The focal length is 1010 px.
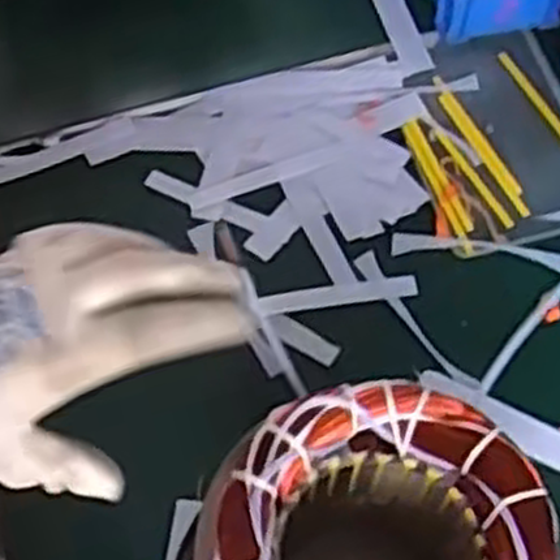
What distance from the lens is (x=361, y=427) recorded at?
1.447 ft

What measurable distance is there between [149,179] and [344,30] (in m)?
0.188

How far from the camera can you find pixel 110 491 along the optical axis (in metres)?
0.419

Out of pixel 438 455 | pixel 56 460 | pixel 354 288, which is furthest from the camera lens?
pixel 354 288

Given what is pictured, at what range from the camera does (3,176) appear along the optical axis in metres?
0.713

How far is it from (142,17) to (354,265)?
0.259 meters

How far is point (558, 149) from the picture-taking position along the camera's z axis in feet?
2.413

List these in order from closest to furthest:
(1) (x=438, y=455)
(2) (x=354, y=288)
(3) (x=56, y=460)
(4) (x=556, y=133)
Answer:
1. (3) (x=56, y=460)
2. (1) (x=438, y=455)
3. (2) (x=354, y=288)
4. (4) (x=556, y=133)

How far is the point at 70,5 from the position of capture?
0.770m

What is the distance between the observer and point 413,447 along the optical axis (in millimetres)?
448

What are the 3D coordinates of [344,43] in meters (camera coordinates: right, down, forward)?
(0.047, -0.175, 0.762)

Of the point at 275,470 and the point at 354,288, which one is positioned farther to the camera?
the point at 354,288

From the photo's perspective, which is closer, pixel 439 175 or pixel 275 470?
pixel 275 470

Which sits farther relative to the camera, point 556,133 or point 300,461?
point 556,133

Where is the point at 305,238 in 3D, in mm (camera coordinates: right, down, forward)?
(17, -28, 695)

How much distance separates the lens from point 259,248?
69.1 cm

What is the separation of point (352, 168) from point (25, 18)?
0.897 feet

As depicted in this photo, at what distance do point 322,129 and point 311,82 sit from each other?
43 mm

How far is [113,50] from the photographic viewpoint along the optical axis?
759 mm

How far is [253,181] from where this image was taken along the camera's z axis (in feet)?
2.325

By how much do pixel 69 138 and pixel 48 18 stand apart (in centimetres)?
10.7

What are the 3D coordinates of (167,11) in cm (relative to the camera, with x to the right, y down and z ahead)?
(-8.6, -20.5, 77.3)

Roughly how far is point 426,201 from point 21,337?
38.9 centimetres
